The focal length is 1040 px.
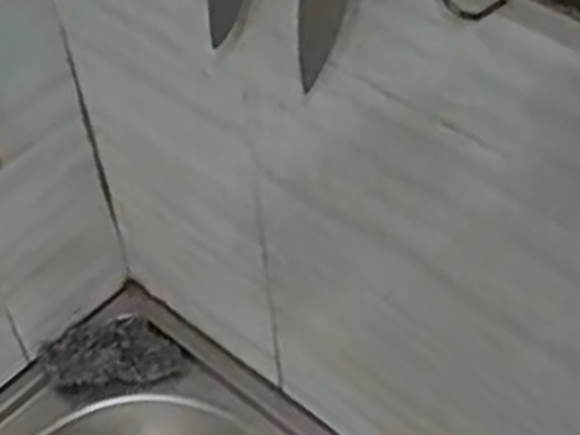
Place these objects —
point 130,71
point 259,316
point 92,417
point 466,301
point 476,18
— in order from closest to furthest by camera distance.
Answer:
point 476,18
point 466,301
point 130,71
point 259,316
point 92,417

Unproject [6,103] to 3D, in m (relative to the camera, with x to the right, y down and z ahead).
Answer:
(-0.199, -0.081, 0.733)

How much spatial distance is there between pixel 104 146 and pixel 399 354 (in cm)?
29.2

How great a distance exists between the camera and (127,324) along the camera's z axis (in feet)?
2.985

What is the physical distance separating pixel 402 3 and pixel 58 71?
0.353m

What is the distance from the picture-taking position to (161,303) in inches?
36.95

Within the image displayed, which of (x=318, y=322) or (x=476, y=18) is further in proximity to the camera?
(x=318, y=322)

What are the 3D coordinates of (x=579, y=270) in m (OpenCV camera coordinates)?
(0.145, 0.026, 0.517)

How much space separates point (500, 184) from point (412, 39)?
8.5 cm

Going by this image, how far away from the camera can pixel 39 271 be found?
33.87 inches

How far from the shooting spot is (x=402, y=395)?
72.1 centimetres

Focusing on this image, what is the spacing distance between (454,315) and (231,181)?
185 millimetres

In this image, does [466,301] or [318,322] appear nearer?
[466,301]

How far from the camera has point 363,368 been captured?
0.738m

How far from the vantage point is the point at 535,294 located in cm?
55.1

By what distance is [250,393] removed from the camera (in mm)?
879

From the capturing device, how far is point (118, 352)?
0.897 metres

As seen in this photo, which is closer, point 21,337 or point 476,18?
point 476,18

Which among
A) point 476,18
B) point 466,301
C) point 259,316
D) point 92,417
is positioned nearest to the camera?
point 476,18

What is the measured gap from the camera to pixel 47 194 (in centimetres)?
81.5

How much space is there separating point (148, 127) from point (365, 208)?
0.207m

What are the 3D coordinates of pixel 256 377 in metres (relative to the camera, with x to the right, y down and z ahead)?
(-0.028, 0.135, 0.884)

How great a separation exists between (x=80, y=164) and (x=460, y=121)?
0.421 m
